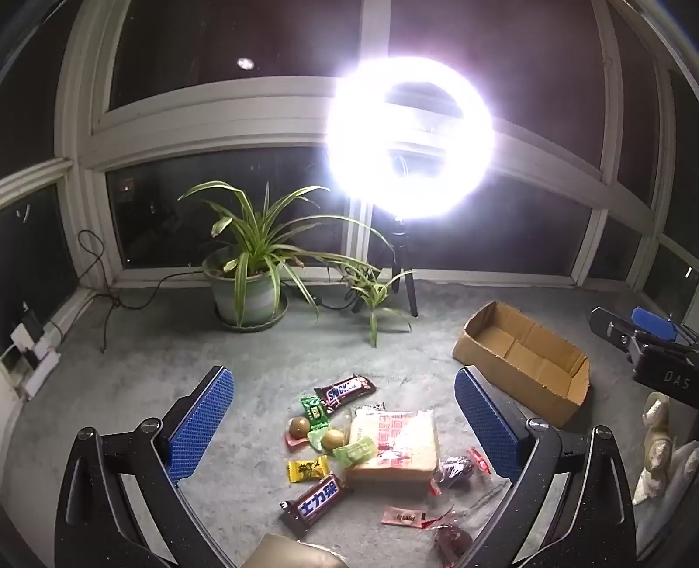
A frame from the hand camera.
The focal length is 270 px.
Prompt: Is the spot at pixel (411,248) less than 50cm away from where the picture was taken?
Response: nope

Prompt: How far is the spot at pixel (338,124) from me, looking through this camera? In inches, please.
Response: 12.8

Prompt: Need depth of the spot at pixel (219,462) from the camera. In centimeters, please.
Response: 25.2

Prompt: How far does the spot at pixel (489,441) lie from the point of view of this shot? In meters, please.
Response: 0.074

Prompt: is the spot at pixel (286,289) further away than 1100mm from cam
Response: nope

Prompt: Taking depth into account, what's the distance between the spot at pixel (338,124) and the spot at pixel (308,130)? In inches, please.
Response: 5.6

